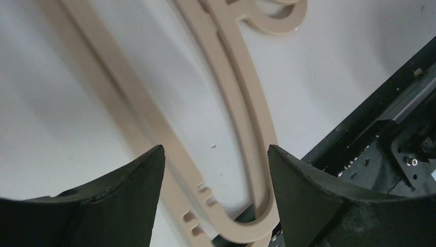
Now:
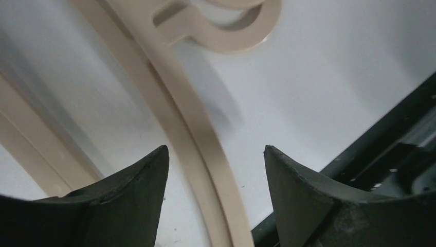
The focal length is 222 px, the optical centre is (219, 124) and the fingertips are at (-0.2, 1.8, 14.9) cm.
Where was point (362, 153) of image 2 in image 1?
[353, 126]
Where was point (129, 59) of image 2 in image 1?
[205, 27]
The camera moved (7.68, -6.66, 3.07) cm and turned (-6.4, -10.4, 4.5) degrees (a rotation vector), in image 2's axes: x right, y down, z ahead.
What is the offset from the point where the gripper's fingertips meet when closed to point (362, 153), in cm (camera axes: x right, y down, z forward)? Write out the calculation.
Match in image 1: (353, 126)
Lens distortion: small
Corrected for the turn = (353, 126) rotated by (6.4, 10.4, -4.5) degrees = (416, 86)
Shift in y = 86 - 153 = -67 px
Pixels from centre = 86 - 124 = -38 px
Depth = (focal length * move down - pixels from centre * move ahead) / shift = (222 * (-6.66) - (-38) * 3.07) / (-67) = (-1478.52 - (-116.66)) / (-67) = -1361.86 / (-67) = 20.3 cm
Right of the camera: about 13.3 cm
Down from the camera: about 2.7 cm
From the fingertips = (right, down, depth) - fingertips = (13.3, 2.7, 20.3) - (-0.2, 1.8, 14.9) = (13.5, 0.9, 5.4) cm
Would closing now pinch that exact spot? no
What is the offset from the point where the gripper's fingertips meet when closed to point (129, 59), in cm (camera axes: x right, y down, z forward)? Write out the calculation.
Match in image 1: (205, 27)
Lens distortion: small
Corrected for the turn = (205, 27) rotated by (6.4, 10.4, -4.5) degrees = (237, -5)
Shift in x = 237 - 129 = 108 px
Pixels from centre = 237 - 219 = 18 px
Depth = (focal length * move right - pixels from centre * move ahead) / shift = (222 * 7.68 - 18 * 3.07) / 108 = (1704.96 - 55.26) / 108 = 1649.7 / 108 = 15.3 cm
Right of the camera = (x - centre x) * depth / focal length = (129 - 219) * 15.3 / 222 = -6.2 cm
Down from the camera = (y - centre y) * depth / focal length = (59 - 124) * 15.3 / 222 = -4.5 cm
From the fingertips = (right, down, depth) - fingertips = (-6.2, -4.5, 15.3) - (-0.2, 1.8, 14.9) = (-6.0, -6.3, 0.4) cm
Would closing now pinch that exact spot? no
